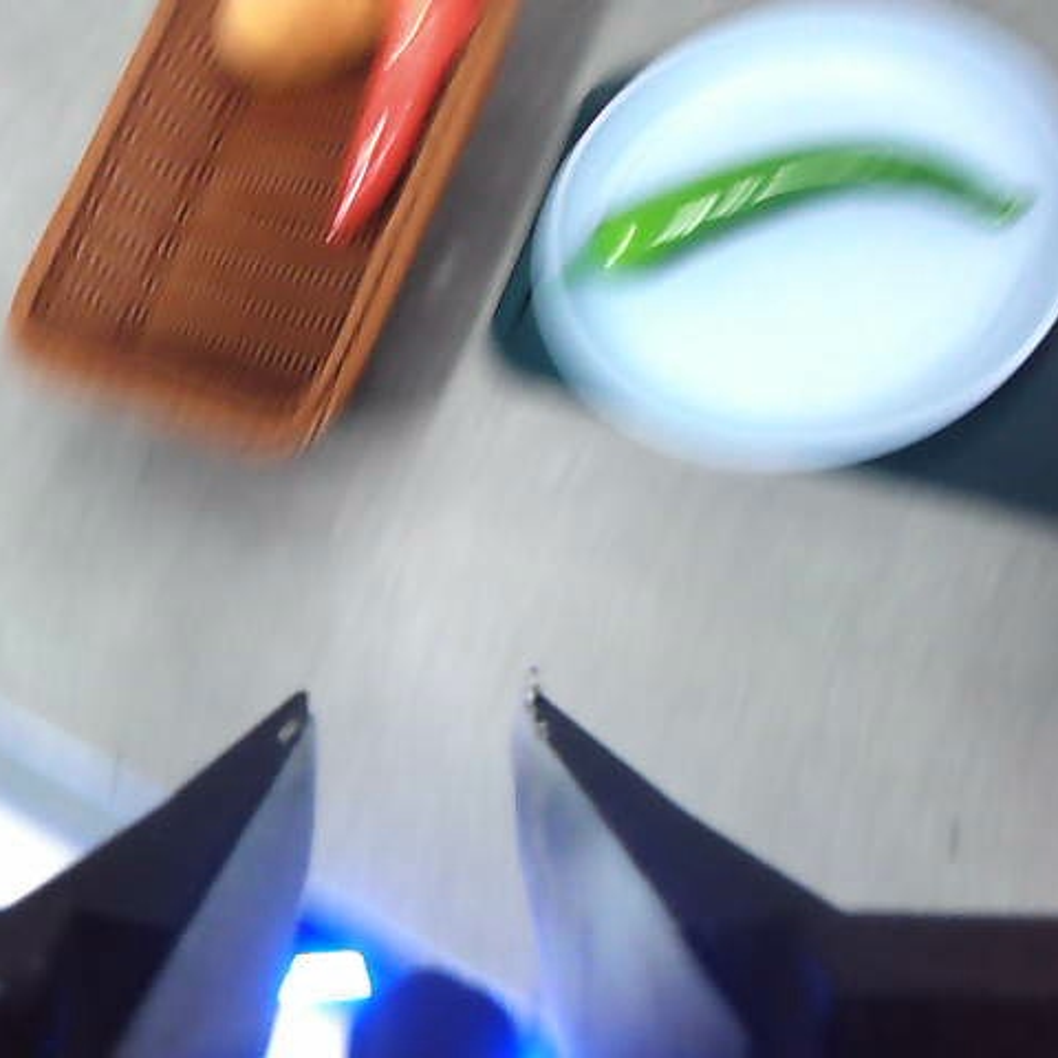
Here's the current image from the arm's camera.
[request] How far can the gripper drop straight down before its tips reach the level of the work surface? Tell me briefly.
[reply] The drop is 28.0cm.
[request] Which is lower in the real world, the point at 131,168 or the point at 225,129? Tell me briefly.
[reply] It's the point at 225,129.
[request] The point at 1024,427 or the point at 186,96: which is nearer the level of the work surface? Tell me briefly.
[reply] The point at 1024,427 is lower.
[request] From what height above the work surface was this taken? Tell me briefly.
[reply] The camera is at 39.9cm.
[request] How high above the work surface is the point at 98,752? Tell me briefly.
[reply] Its height is 0.0cm.
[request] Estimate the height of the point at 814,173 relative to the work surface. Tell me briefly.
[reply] Its height is 3.1cm.
